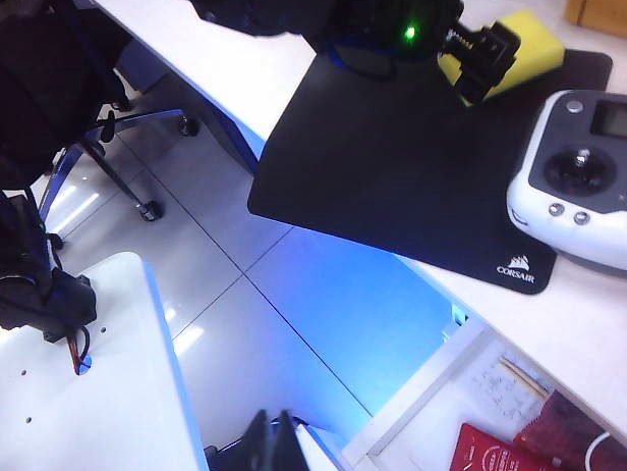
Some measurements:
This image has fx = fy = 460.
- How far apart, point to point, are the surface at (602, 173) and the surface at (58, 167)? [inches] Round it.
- 67 in
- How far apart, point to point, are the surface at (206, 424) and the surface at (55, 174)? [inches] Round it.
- 40 in
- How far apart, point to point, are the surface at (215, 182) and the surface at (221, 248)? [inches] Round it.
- 10 in
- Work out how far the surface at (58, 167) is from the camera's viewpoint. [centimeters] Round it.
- 163 cm
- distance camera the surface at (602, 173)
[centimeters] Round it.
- 35 cm
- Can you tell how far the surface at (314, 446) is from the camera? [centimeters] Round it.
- 40 cm
